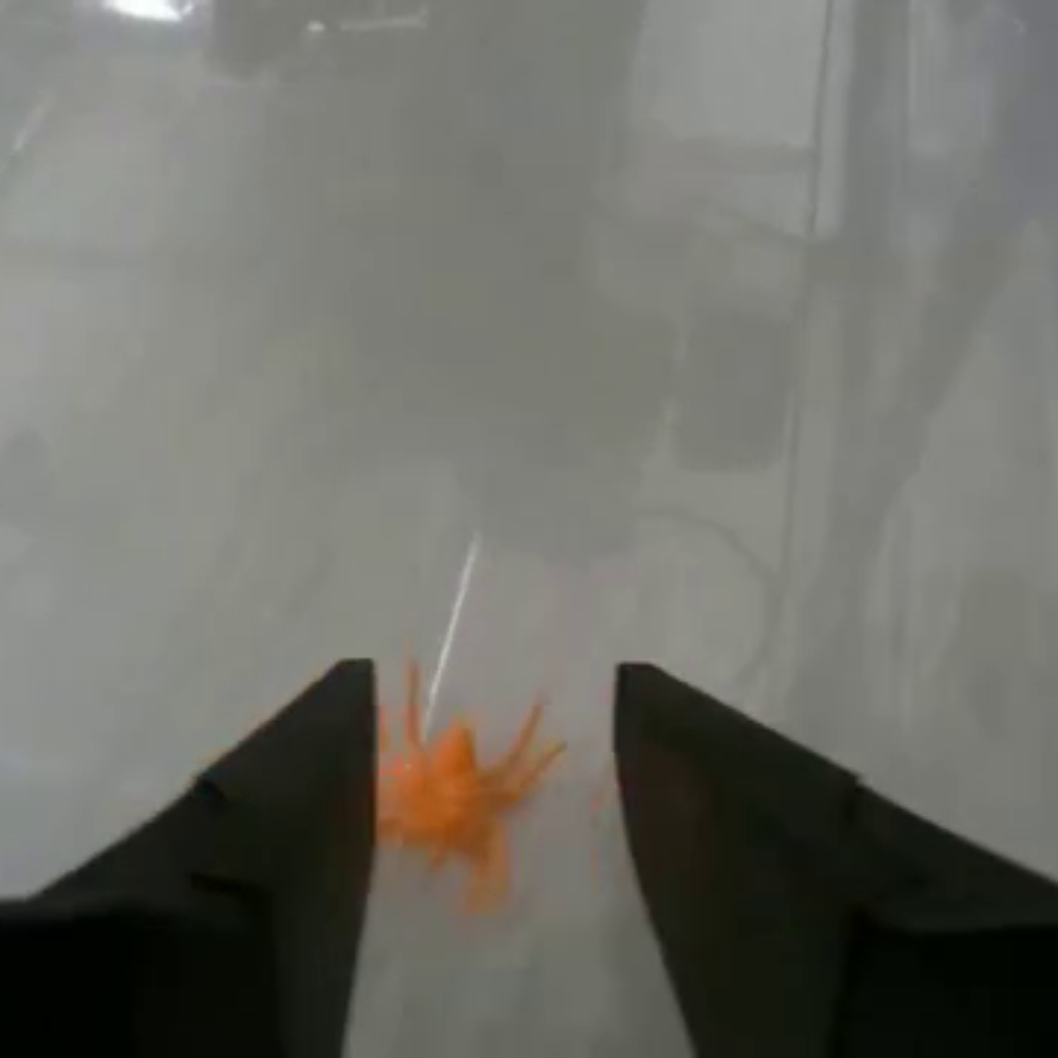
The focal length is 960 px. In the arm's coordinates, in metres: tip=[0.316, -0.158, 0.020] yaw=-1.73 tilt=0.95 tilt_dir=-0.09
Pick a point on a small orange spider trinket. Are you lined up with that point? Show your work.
Small orange spider trinket: pixel (456, 792)
Spot straight below the gripper: (502, 783)
Offset right in the picture ~ -0.006 m
Offset up in the picture ~ -0.001 m
Picture right, in the arm's axes = (cos(yaw), sin(yaw)) = (cos(-1.73), sin(-1.73)) = (-0.159, -0.987)
Picture up, in the arm's axes = (-sin(yaw), cos(yaw)) = (0.987, -0.159)
Move = offset right * picture right + offset up * picture up = -0.006 * (-0.159, -0.987) + (-0.001) * (0.987, -0.159) = (0.000, 0.006) m
Goal = tip + move = (0.316, -0.158) + (0.000, 0.006) = (0.316, -0.152) m
Length of the move = sqrt(0.000**2 + 0.006**2) = 0.006 m
Lined up (within 0.02 m)? 0.006 < 0.02, so yes
